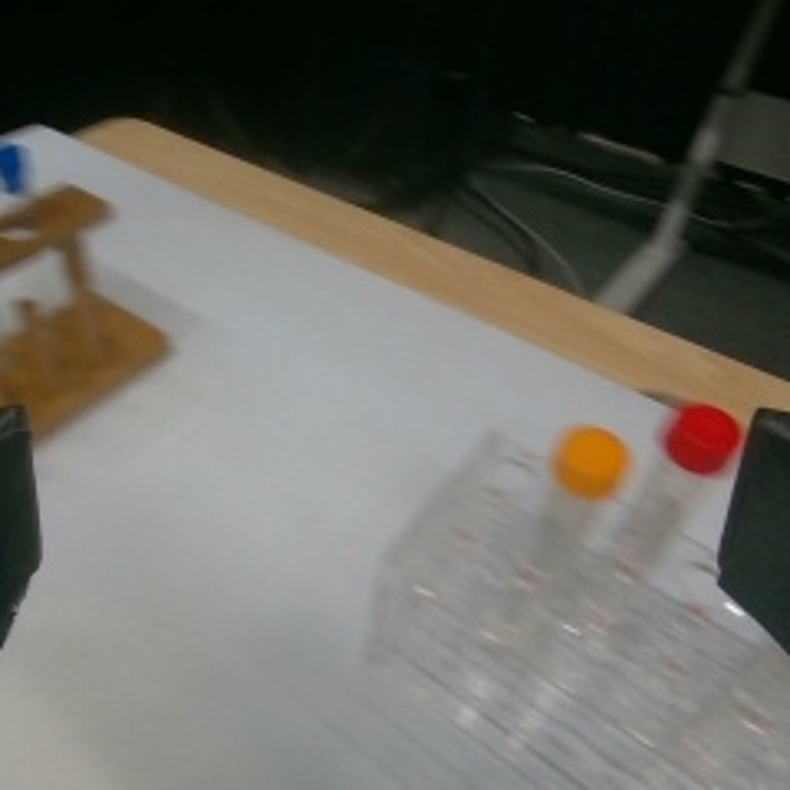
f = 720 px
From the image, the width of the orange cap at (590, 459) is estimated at 0.019 m.
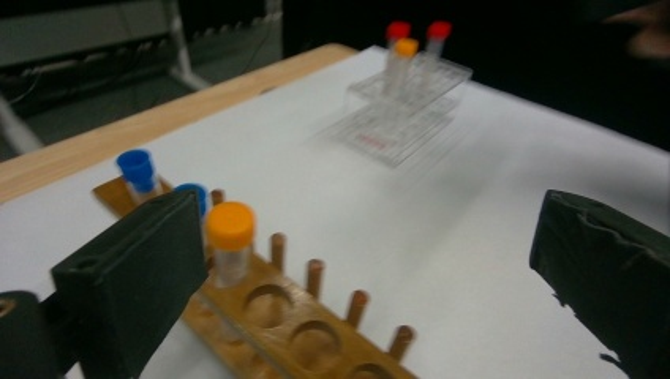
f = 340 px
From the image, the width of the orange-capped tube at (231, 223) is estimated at 0.017 m.
